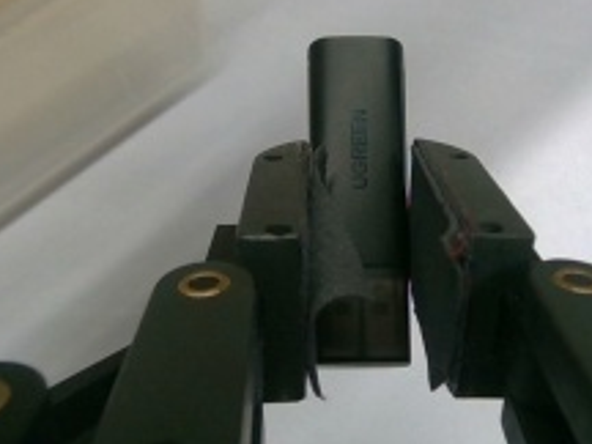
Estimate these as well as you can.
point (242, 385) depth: 6.0 centimeters
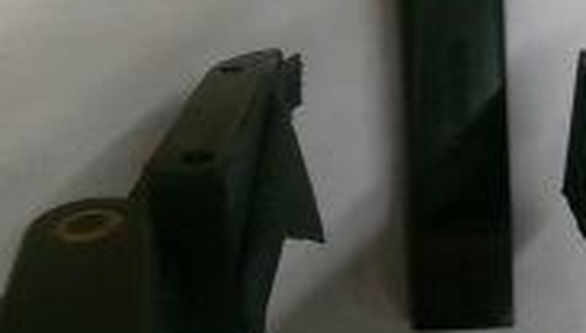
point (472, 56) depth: 10.8 centimeters
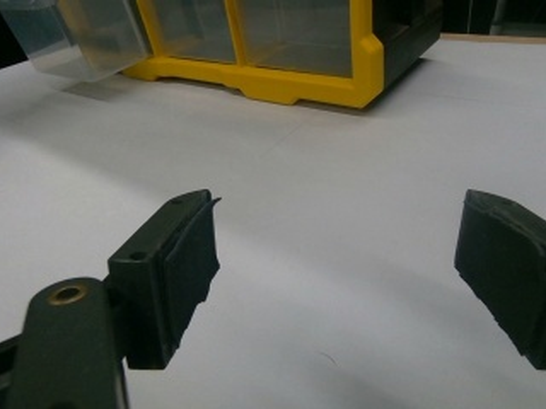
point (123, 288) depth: 7.1 centimeters
